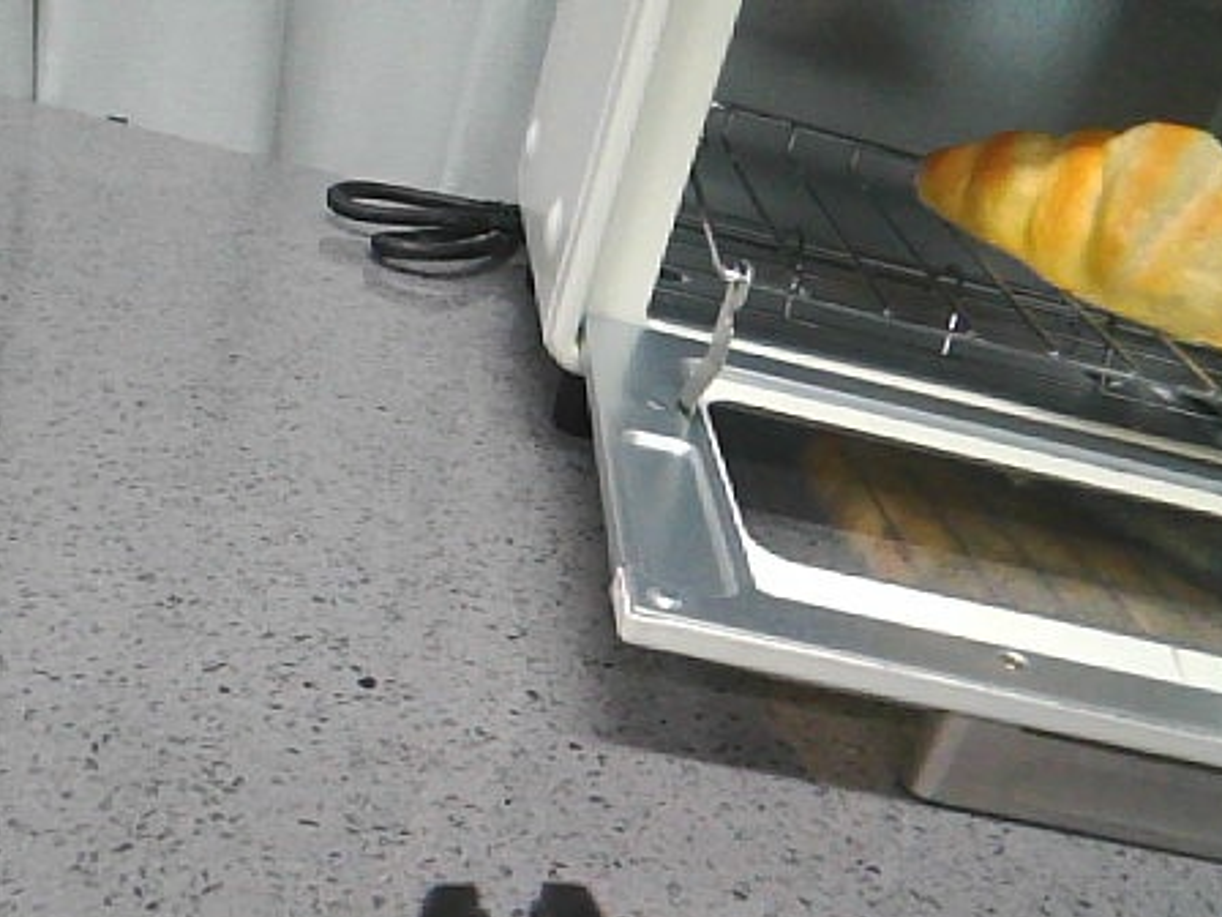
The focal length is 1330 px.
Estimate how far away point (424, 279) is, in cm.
52.3
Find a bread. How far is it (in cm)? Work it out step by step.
Location: (1146, 219)
Edges: (1138, 318), (1210, 138)
Span in the image = √((1210 - 1138)² + (318 - 138)²) = 194 px
Real span ≈ 5.5 cm
Distance = focal length × real span / span in the image = 1330 × 5.5 / 194 = 37.7 cm
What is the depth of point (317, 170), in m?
0.629
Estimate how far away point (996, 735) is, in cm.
27.4
